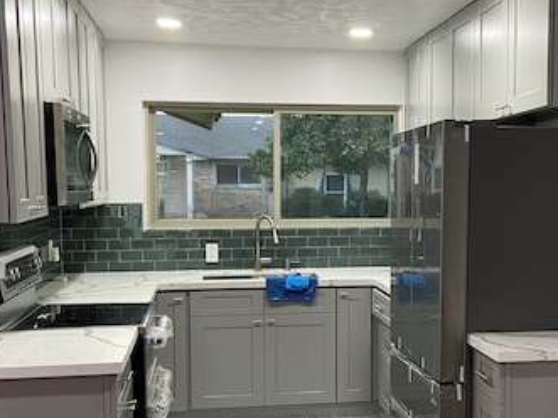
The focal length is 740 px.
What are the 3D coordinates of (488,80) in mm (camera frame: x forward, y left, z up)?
(3641, -1036, 637)

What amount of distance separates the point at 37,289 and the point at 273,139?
199 centimetres

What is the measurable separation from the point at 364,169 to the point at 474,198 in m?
2.62

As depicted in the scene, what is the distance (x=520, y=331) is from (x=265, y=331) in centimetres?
207

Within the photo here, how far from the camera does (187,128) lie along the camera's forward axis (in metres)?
5.35

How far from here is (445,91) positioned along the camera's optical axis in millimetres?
4322

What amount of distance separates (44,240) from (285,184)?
67.7 inches

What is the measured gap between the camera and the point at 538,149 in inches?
114

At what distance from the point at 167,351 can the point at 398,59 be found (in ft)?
8.55

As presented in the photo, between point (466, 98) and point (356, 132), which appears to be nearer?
point (466, 98)

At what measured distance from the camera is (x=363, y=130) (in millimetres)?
5492

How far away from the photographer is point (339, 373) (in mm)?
4715

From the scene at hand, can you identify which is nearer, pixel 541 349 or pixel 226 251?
pixel 541 349

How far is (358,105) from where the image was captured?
17.6ft

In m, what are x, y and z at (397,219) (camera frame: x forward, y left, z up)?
(3.57, -0.58, -0.05)

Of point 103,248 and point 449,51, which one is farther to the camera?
point 103,248

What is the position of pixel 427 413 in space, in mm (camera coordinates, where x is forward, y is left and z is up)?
(3088, -637, -880)

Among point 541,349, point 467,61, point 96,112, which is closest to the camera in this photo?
point 541,349

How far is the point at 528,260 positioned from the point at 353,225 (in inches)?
98.0

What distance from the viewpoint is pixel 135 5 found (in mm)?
4139

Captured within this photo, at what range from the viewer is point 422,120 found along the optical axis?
4.85 metres

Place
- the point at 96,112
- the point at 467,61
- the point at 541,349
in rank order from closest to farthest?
the point at 541,349 < the point at 467,61 < the point at 96,112

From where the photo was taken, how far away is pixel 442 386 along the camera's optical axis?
2.94 m
